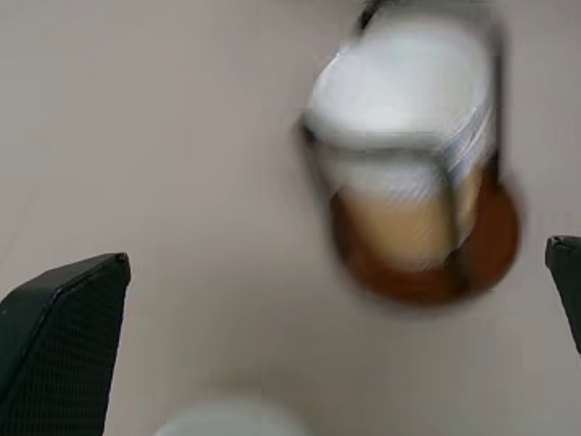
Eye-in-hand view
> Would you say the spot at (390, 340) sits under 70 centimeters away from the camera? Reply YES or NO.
YES
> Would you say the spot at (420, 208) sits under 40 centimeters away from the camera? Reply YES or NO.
YES
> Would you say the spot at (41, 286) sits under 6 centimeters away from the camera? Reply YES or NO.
NO
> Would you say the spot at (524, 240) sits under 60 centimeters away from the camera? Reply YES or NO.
YES
